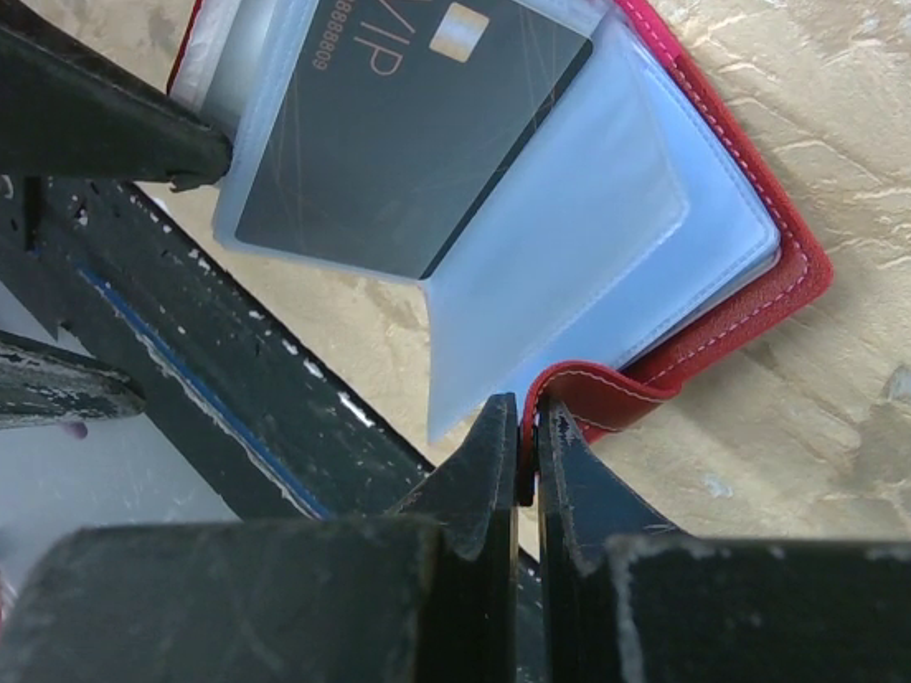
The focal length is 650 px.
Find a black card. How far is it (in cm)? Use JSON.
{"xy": [426, 80], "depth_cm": 13.4}
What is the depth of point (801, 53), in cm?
12.7
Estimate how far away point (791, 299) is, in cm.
12.4
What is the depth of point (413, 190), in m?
0.16
